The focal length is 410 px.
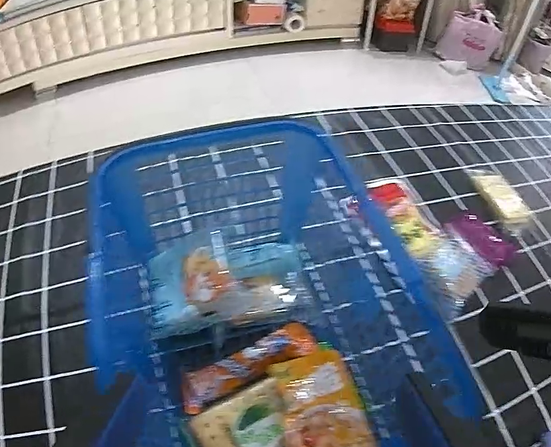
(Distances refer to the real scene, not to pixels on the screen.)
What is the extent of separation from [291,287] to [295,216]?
0.214 feet

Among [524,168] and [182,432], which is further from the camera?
[524,168]

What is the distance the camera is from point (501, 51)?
1744mm

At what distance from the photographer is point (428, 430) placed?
8.3 cm

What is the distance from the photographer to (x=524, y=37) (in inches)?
65.73

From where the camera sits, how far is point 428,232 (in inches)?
15.62

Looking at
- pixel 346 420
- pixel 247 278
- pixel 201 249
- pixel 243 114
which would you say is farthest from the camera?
pixel 243 114

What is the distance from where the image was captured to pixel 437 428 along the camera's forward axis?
8.0 centimetres

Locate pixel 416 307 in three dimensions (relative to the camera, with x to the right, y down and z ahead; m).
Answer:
(0.077, 0.045, 0.209)

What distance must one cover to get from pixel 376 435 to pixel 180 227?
227 millimetres

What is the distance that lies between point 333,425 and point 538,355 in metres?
0.185

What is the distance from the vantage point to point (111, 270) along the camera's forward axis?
0.231 metres

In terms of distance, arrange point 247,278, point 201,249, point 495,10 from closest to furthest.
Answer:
point 201,249
point 247,278
point 495,10

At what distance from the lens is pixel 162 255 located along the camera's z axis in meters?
0.312

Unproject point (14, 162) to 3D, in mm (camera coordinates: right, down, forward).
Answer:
(-866, -226, 1148)

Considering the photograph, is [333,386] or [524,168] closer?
[333,386]

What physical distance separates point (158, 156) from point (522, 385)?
14.40 inches

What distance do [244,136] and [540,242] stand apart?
368mm

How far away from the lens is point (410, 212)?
41.1 centimetres

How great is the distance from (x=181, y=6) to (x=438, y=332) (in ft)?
5.082

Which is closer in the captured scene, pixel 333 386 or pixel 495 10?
pixel 333 386

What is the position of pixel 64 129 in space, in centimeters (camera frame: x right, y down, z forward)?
(-72.8, -34.4, 125.5)

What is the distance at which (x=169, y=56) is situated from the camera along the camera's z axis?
1508mm
